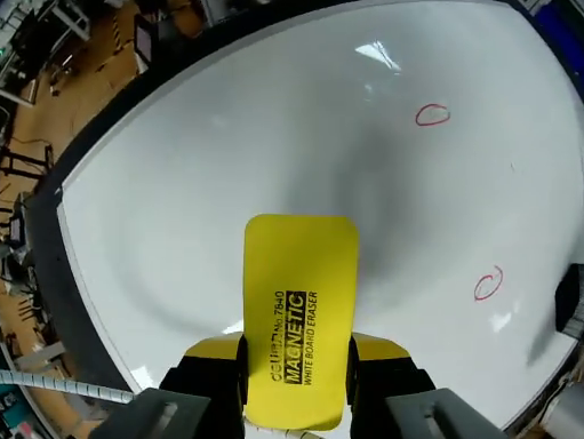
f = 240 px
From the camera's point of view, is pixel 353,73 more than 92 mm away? yep
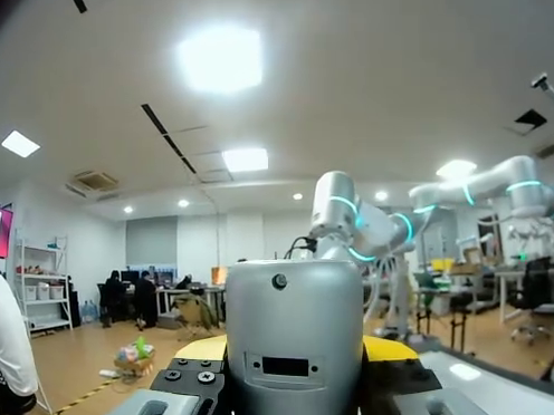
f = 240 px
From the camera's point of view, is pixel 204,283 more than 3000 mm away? yep
